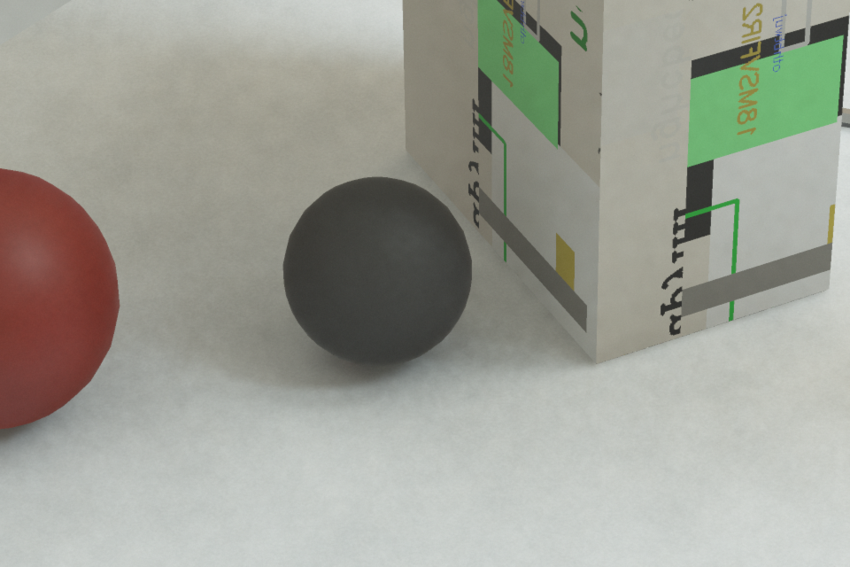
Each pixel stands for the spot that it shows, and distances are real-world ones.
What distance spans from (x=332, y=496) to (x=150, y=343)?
0.231 ft

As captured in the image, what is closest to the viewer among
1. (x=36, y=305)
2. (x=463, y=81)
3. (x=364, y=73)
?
(x=36, y=305)

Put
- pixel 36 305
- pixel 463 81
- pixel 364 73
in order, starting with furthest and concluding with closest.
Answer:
pixel 364 73, pixel 463 81, pixel 36 305

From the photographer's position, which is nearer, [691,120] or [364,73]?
[691,120]

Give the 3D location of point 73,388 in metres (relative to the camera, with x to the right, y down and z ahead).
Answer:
(-0.077, 0.023, 0.692)

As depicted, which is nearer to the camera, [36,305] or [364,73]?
[36,305]

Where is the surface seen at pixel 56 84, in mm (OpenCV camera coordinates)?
(-96, -52, 823)

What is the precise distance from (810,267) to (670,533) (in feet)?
0.302

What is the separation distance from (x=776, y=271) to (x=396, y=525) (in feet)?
0.381

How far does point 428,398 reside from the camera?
0.715m

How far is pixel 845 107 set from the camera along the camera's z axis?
80.9 centimetres

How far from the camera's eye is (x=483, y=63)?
0.734 metres

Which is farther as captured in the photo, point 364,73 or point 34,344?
point 364,73

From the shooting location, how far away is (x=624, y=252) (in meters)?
0.708

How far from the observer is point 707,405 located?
712 mm

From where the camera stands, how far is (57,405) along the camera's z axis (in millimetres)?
693

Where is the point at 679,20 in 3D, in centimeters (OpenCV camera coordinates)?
(5.4, -5.6, 67.9)

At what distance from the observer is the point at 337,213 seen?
0.703 meters

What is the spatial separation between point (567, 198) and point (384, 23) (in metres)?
0.149

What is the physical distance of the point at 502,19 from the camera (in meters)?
0.717

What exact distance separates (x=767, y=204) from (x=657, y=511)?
0.269ft

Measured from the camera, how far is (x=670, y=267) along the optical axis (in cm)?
71.8

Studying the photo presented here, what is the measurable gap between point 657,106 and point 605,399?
0.229 feet
